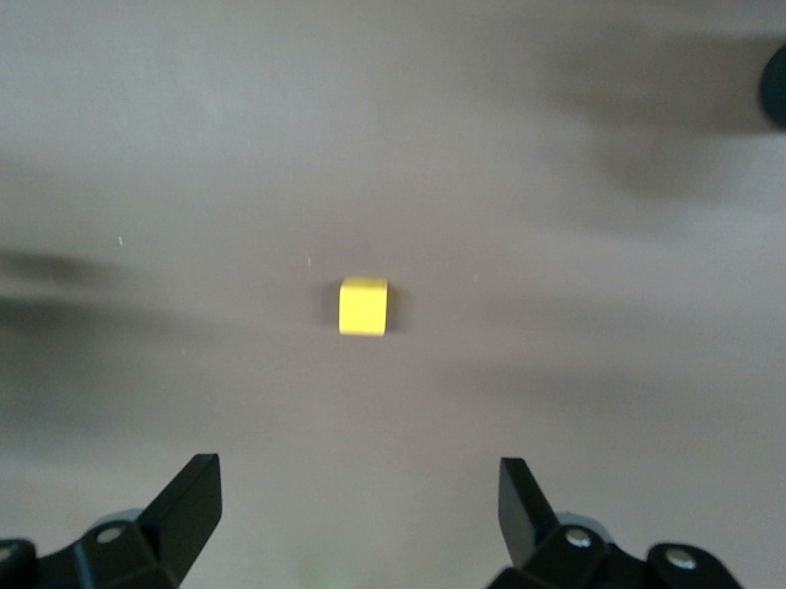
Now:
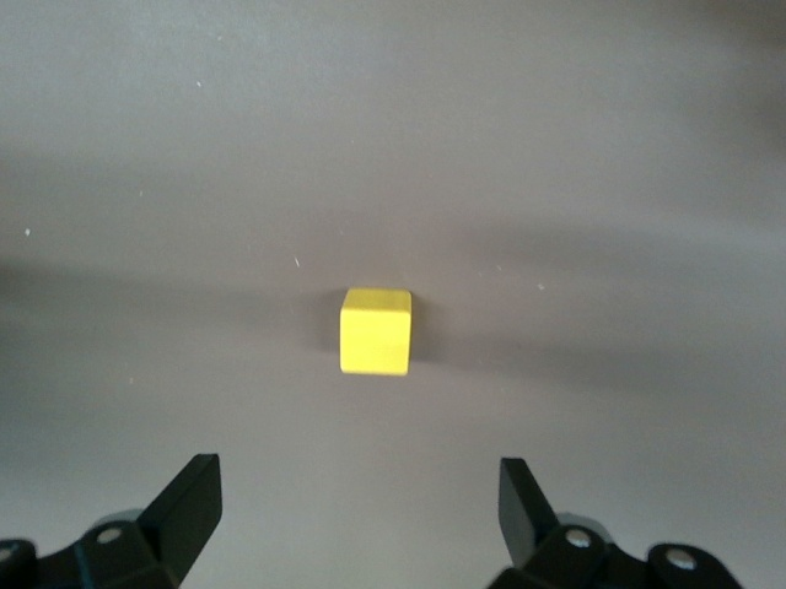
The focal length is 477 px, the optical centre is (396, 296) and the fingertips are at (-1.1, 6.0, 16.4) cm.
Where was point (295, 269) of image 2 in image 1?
[307, 266]
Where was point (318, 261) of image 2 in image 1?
[325, 261]
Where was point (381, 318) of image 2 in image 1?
[367, 294]
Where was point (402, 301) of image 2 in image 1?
[381, 283]
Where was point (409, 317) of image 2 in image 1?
[386, 293]
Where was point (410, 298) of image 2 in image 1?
[387, 284]
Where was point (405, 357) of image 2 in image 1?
[383, 321]
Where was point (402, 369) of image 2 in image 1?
[381, 330]
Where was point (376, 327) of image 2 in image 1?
[363, 300]
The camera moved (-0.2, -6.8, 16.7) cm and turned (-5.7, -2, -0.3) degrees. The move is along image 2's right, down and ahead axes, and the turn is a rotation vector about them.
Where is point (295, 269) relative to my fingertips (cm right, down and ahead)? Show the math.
In image 1: (307, 266)
Lens distortion: small
Without the rotation = (307, 266) rotated by (5.7, 2, 0.3) degrees = (324, 218)
Disparity in y = 218 - 269 = -51 px
Pixels from centre = 218 - 296 = -78 px
Depth = (focal length * move down - pixels from centre * move ahead) / disparity = (477 * (-6.8) - (-78) * 16.7) / (-51) = (-3243.6 - (-1302.6)) / (-51) = -1941 / (-51) = 38.1 cm
Right of the camera = (x - centre x) * depth / focal length = (295 - 396) * 38.1 / 477 = -8.1 cm
Down from the camera = (y - centre y) * depth / focal length = (269 - 296) * 38.1 / 477 = -2.2 cm
From the fingertips = (right, down, depth) - fingertips = (-8.1, -2.2, 38.1) - (-1.1, 6.0, 16.4) = (-7.0, -8.2, 21.7) cm
Would closing now pinch that exact spot? no
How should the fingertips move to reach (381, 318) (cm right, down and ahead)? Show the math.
In image 1: (367, 294)
Lens distortion: small
Without the rotation = (367, 294) rotated by (5.7, 2, 0.3) degrees = (384, 246)
Disparity in y = 246 - 318 = -72 px
Pixels from centre = 246 - 296 = -50 px
Depth = (focal length * move down - pixels from centre * move ahead) / disparity = (477 * (-6.8) - (-50) * 16.7) / (-72) = (-3243.6 - (-835)) / (-72) = -2408.6 / (-72) = 33.5 cm
Right of the camera = (x - centre x) * depth / focal length = (381 - 396) * 33.5 / 477 = -1.1 cm
Down from the camera = (y - centre y) * depth / focal length = (318 - 296) * 33.5 / 477 = 1.5 cm
From the fingertips = (right, down, depth) - fingertips = (-1.1, 1.5, 33.5) - (-1.1, 6.0, 16.4) = (0.0, -4.5, 17.1) cm
Would closing now pinch that exact spot? no
